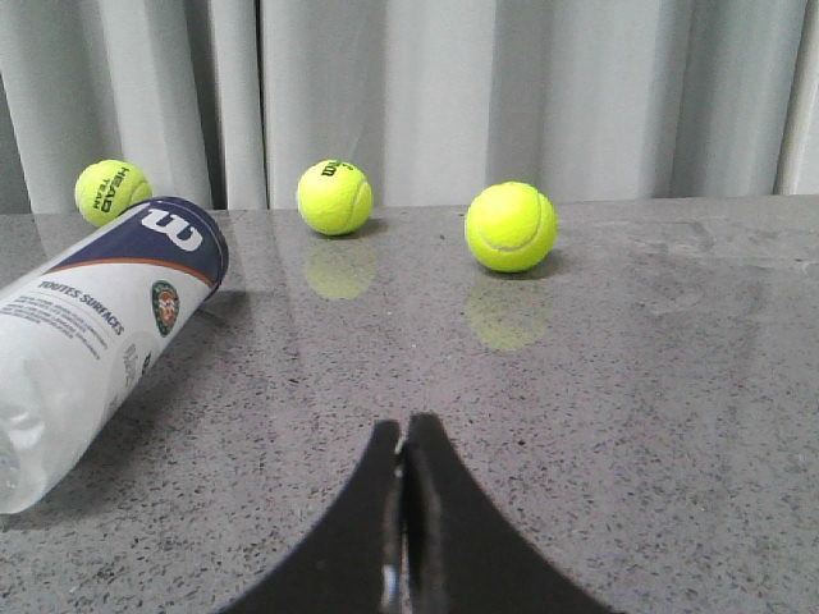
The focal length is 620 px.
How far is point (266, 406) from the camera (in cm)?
31.4
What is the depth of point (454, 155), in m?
0.655
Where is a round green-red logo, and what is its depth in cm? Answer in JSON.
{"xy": [163, 293], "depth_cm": 33.7}
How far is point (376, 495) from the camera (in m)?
0.085
